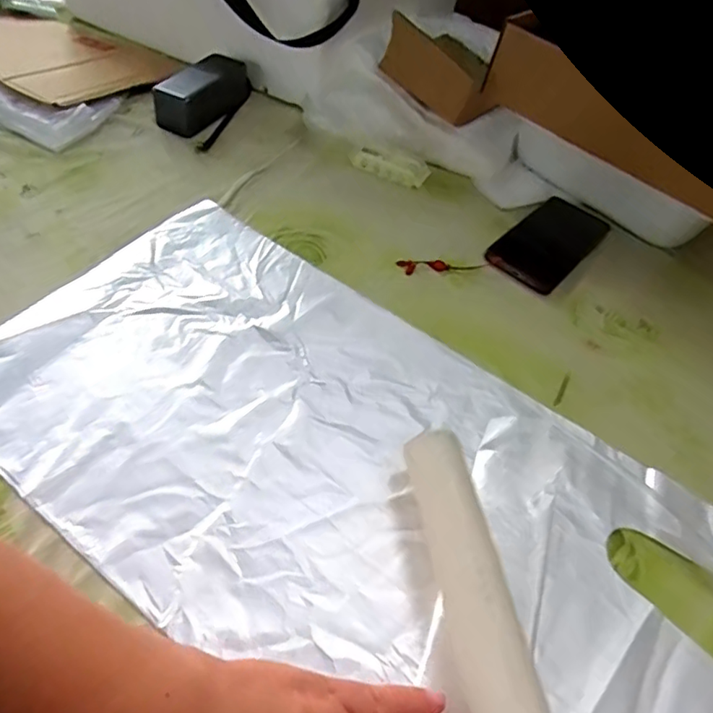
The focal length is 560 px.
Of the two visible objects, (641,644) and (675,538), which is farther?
(675,538)

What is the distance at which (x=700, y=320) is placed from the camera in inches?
23.69

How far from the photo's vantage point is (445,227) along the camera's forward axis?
614 mm

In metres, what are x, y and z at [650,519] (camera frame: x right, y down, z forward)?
(0.210, 0.115, 0.434)

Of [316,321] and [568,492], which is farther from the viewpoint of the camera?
[316,321]

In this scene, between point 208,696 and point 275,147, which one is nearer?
point 208,696

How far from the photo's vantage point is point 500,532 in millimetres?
389

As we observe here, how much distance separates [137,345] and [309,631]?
251mm

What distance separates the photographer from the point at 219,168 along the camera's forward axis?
0.622 m

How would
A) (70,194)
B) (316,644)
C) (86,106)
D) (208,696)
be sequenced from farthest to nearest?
1. (86,106)
2. (70,194)
3. (316,644)
4. (208,696)

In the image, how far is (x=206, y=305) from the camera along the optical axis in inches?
19.47

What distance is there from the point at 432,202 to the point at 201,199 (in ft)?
0.854

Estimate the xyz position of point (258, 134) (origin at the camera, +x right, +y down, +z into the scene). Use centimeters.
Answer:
(-12.1, -27.4, 66.6)

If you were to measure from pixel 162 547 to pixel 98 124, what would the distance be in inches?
20.30

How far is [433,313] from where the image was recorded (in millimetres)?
533

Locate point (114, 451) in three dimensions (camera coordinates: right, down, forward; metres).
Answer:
(-0.173, 0.067, 0.396)

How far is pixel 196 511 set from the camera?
380 millimetres

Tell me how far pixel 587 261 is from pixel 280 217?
33.4cm

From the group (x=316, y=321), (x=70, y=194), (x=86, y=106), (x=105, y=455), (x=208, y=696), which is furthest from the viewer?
(x=86, y=106)

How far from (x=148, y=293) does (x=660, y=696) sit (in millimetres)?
460

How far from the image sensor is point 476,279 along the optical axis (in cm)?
57.3

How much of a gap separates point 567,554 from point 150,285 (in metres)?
0.393

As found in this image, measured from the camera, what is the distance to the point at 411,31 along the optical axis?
67.3 cm
